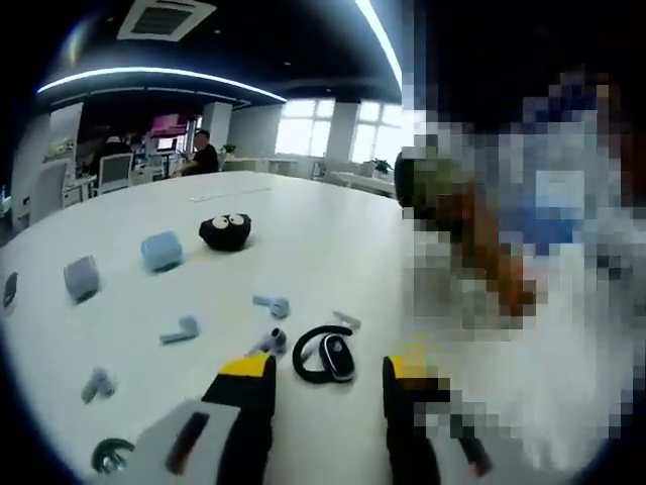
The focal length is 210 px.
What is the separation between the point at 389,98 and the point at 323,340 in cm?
498.8

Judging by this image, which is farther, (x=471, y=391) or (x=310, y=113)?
(x=310, y=113)

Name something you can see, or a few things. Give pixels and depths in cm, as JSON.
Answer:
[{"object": "black ear-hook earbud", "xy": [325, 356], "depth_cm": 12.4}, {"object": "white table", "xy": [323, 243], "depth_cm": 32.2}]

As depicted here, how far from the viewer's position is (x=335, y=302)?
0.646ft

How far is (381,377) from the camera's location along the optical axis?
0.414 ft

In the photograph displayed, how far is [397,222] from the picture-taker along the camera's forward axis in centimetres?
52.5

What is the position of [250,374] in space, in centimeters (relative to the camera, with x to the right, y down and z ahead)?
(-3.5, 5.4, 8.2)

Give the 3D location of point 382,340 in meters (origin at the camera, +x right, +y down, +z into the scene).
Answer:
(0.043, 0.067, 0.159)

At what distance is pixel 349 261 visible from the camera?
28.0 centimetres

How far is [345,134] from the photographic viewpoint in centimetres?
430.8

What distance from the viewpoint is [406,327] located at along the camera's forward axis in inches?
6.93

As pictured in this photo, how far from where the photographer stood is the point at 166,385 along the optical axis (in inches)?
3.31

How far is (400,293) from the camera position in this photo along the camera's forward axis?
227mm

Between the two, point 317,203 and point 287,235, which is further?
point 317,203

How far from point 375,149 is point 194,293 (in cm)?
483.2

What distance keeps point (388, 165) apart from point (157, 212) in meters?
3.189

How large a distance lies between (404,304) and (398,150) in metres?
4.697

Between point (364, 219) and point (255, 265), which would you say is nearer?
point (255, 265)
